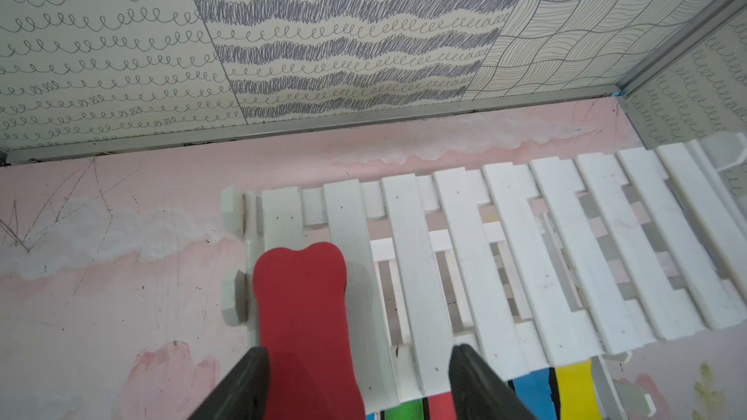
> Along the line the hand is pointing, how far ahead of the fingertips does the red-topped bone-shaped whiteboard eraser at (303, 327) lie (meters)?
Approximately 0.010 m.
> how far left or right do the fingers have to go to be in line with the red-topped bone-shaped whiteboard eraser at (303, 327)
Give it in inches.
About 0.8 in to the left.
